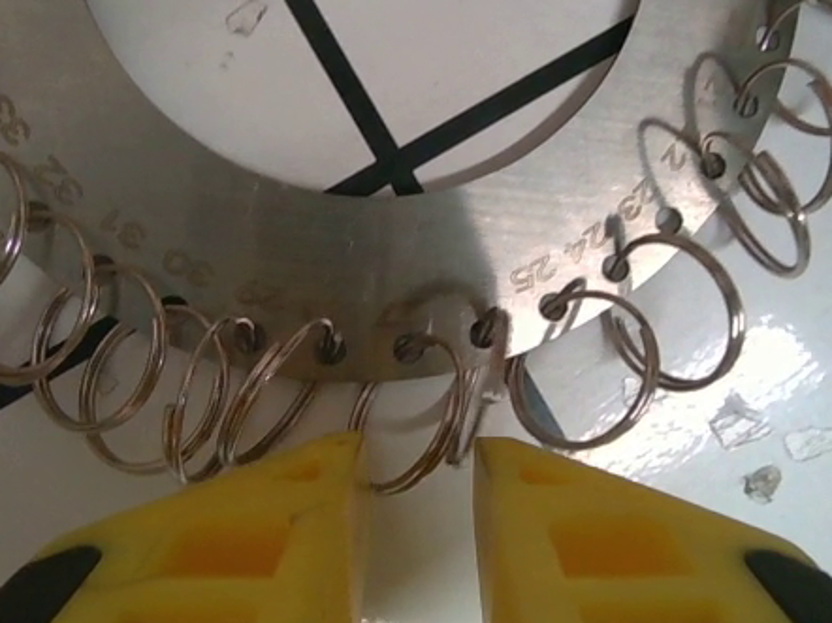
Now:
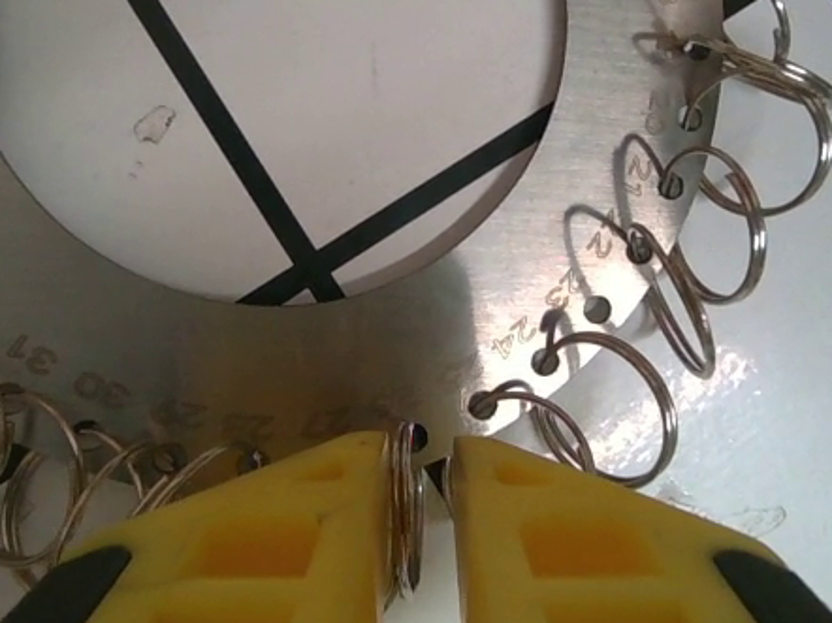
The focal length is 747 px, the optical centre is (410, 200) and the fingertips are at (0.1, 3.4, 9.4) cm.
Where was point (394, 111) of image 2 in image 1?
[478, 17]
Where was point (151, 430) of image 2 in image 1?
[234, 309]
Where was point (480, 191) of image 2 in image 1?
[561, 98]
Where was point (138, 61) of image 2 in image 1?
out of view
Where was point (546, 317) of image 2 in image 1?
[619, 224]
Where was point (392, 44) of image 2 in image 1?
out of view
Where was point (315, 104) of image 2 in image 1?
[402, 6]
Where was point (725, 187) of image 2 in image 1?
[802, 106]
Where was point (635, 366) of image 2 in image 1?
[710, 271]
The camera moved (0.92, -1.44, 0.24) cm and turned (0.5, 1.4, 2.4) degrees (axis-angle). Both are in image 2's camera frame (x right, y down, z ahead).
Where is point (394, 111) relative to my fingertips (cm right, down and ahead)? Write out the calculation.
Match in image 1: (478, 17)
Lens distortion: small
With the camera's turn undone = (478, 17) rotated by (-0.5, -1.4, -2.4) degrees = (452, 22)
Shift in y = 22 − 111 = -89 px
Pixels from centre = 22 − 200 = -178 px
Depth = (focal length × move down − pixels from centre × move ahead) ÷ shift = (747 × (-1.44) − (-178) × 0.24) ÷ (-89) = (-1075.68 − (-42.72)) ÷ (-89) = -1032.96 ÷ (-89) = 11.6 cm
Right of the camera = (x − centre x) × depth ÷ focal length = (394 − 410) × 11.6 ÷ 747 = -0.2 cm
Down from the camera = (y − centre y) × depth ÷ focal length = (111 − 200) × 11.6 ÷ 747 = -1.4 cm
Offset = (right, down, depth) − fingertips = (-0.2, -1.4, 11.6) − (0.1, 3.4, 9.4) = (-0.3, -4.8, 2.2) cm
Would the fingertips close on that exact spot? no
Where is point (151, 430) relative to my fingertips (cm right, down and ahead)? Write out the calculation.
Match in image 1: (234, 309)
Lens distortion: small
With the camera's turn undone = (234, 309) rotated by (-0.5, -1.4, -2.4) degrees = (219, 324)
Shift in y = 324 − 430 = -106 px
Pixels from centre = 324 − 200 = 124 px
Depth = (focal length × move down − pixels from centre × move ahead) ÷ shift = (747 × (-1.44) − 124 × 0.24) ÷ (-106) = (-1075.68 − 29.76) ÷ (-106) = -1105.44 ÷ (-106) = 10.4 cm
Right of the camera = (x − centre x) × depth ÷ focal length = (151 − 410) × 10.4 ÷ 747 = -3.6 cm
Down from the camera = (y − centre y) × depth ÷ focal length = (430 − 200) × 10.4 ÷ 747 = 3.2 cm
Offset = (right, down, depth) − fingertips = (-3.6, 3.2, 10.4) − (0.1, 3.4, 9.4) = (-3.7, -0.2, 1.0) cm
Would the fingertips close on that exact spot? maybe
